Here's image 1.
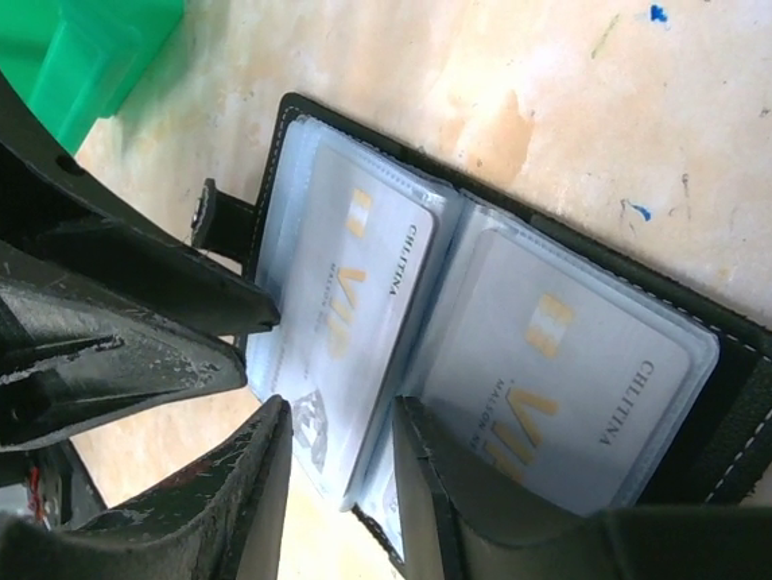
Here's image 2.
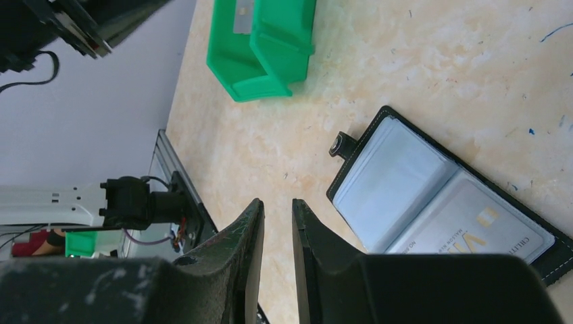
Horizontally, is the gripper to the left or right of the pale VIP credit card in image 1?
left

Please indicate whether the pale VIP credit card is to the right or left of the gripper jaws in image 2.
right

